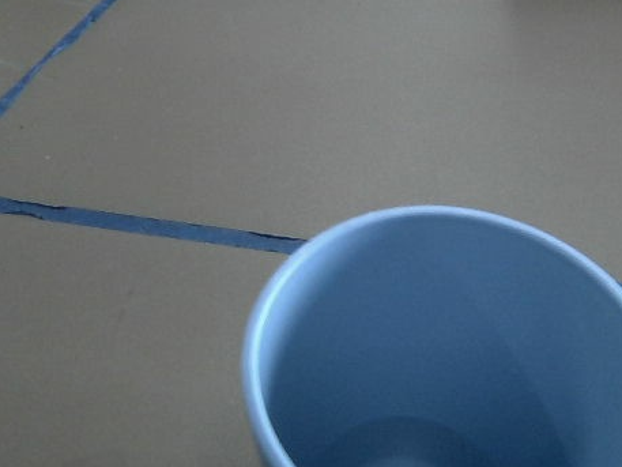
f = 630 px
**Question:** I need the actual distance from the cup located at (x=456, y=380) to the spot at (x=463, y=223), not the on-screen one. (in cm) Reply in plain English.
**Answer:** The actual distance between the cup located at (x=456, y=380) and the spot at (x=463, y=223) is close to 5.5cm.

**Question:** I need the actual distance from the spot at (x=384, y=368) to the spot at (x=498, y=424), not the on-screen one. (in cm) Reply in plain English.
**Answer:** The actual distance between the spot at (x=384, y=368) and the spot at (x=498, y=424) is close to 3.6cm.

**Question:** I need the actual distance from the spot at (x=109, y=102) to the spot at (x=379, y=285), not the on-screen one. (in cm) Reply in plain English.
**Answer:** The actual distance between the spot at (x=109, y=102) and the spot at (x=379, y=285) is close to 26.2cm.

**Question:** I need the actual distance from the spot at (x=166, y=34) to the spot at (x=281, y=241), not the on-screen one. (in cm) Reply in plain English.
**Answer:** The actual distance between the spot at (x=166, y=34) and the spot at (x=281, y=241) is close to 20.6cm.

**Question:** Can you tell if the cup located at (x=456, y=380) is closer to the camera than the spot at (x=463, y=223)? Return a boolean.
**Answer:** false

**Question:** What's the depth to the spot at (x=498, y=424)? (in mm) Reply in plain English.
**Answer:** The spot at (x=498, y=424) has a depth from the camera of 174mm.

